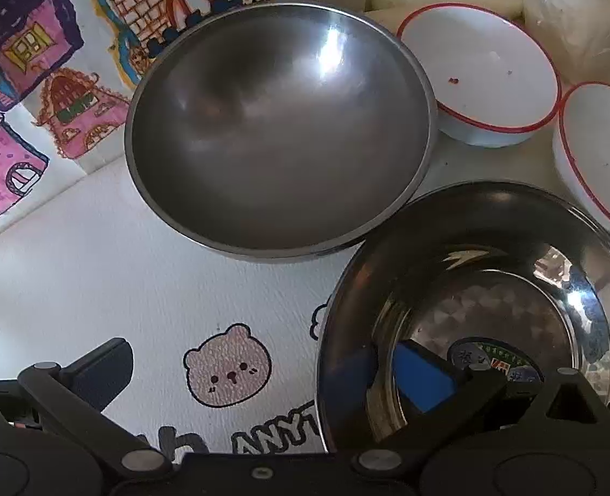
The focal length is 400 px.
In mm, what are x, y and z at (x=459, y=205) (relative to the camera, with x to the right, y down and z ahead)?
(68, -18, 167)

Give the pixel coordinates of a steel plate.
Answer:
(582,284)

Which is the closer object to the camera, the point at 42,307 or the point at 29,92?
the point at 29,92

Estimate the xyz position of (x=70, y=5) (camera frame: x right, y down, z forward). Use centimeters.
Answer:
(-9.7, -10.4, 12.8)

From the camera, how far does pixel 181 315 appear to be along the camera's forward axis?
18.6 centimetres

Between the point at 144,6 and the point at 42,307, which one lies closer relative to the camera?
the point at 144,6

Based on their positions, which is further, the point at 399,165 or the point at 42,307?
the point at 42,307

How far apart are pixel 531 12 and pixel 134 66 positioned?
0.234 meters

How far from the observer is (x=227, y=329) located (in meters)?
0.183

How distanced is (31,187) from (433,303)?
231 millimetres

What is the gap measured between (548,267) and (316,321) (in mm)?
115

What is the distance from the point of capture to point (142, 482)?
0.172 ft

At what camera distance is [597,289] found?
15.8 centimetres

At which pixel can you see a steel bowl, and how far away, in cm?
(279, 129), 17.7 cm

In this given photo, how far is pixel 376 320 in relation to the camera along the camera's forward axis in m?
0.163

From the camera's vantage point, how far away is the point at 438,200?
166mm

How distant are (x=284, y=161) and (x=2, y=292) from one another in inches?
7.37

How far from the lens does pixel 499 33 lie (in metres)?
0.192

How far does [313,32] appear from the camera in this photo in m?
0.172
